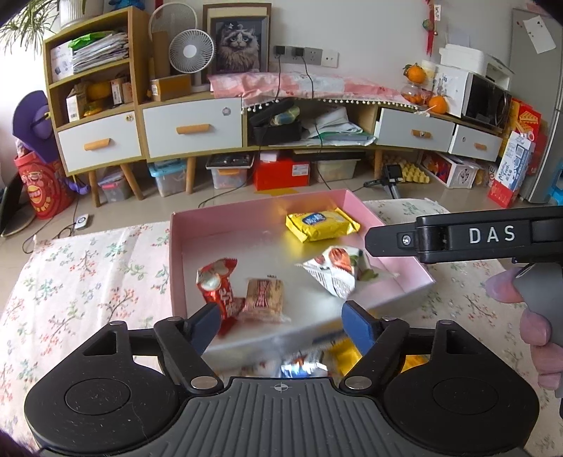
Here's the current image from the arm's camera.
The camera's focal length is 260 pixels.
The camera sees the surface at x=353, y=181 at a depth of 1167mm.
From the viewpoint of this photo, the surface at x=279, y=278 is 295mm away.
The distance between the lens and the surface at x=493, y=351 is 212mm.
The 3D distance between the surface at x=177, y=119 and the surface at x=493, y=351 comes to 1027mm.
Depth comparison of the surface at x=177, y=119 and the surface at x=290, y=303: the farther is the surface at x=177, y=119.
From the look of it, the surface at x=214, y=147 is 919mm from the camera.
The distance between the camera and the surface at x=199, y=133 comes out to 866mm.
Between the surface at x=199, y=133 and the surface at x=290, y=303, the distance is 817mm.
